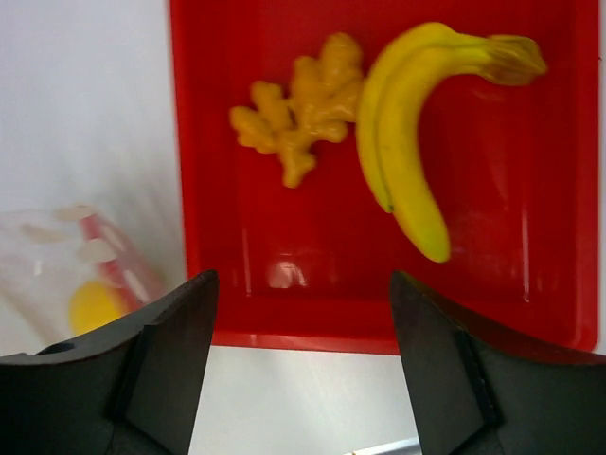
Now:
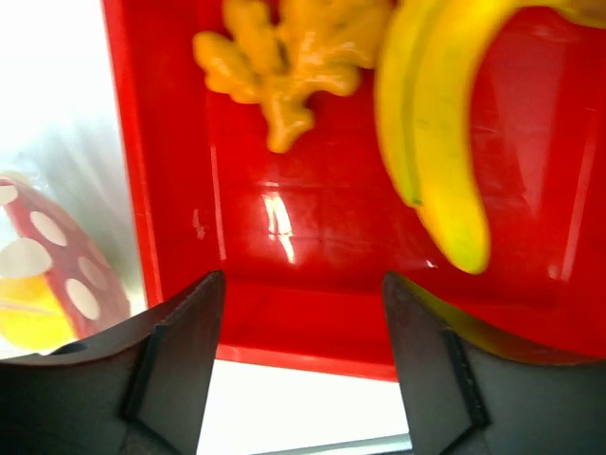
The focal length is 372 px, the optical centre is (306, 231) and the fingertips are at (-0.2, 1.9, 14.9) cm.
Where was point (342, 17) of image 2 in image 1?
[332, 90]
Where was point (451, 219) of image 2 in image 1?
[415, 216]
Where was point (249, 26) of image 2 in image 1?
[268, 99]
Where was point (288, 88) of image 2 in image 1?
[297, 140]
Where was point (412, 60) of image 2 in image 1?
[377, 108]
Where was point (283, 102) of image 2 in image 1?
[293, 150]
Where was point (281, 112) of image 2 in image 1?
[292, 157]
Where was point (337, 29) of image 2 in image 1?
[330, 98]
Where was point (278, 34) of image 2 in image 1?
[289, 104]
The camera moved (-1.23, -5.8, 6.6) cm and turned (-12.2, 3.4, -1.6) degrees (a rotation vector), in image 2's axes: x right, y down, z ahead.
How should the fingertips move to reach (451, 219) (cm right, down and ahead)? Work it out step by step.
Match in image 1: (415, 216)
Lens distortion: small
Corrected for the turn = (415, 216) rotated by (12.2, -3.4, 1.6) degrees = (396, 138)
Parallax in y = 138 − 219 = -81 px
Pixels from centre = 138 − 231 = -93 px
Depth = (focal length × move down − pixels from centre × move ahead) ÷ parallax = (372 × (-5.8) − (-93) × 6.6) ÷ (-81) = (-2157.6 − (-613.8)) ÷ (-81) = -1543.8 ÷ (-81) = 19.1 cm
Right of the camera = (x − centre x) × depth ÷ focal length = (451 − 306) × 19.1 ÷ 372 = 7.4 cm
Down from the camera = (y − centre y) × depth ÷ focal length = (219 − 231) × 19.1 ÷ 372 = -0.6 cm
From the fingertips = (right, down, depth) − fingertips = (7.4, -0.6, 19.1) − (-0.2, 1.9, 14.9) = (7.6, -2.5, 4.2) cm
Between the fingers? no
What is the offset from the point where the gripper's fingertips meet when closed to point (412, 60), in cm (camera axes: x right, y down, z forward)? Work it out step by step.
Match in image 1: (377, 108)
Lens distortion: small
Corrected for the turn = (377, 108) rotated by (12.2, -3.4, 1.6) degrees = (365, 16)
Parallax in x = 365 − 412 = -47 px
Pixels from centre = 365 − 306 = 59 px
Depth = (focal length × move right − pixels from centre × move ahead) ÷ parallax = (372 × (-1.23) − 59 × 6.6) ÷ (-47) = (-457.56 − 389.4) ÷ (-47) = -846.96 ÷ (-47) = 18.0 cm
Right of the camera = (x − centre x) × depth ÷ focal length = (412 − 306) × 18.0 ÷ 372 = 5.1 cm
Down from the camera = (y − centre y) × depth ÷ focal length = (60 − 231) × 18.0 ÷ 372 = -8.3 cm
From the fingertips = (right, down, depth) − fingertips = (5.1, -8.3, 18.0) − (-0.2, 1.9, 14.9) = (5.3, -10.2, 3.1) cm
Between the fingers? no
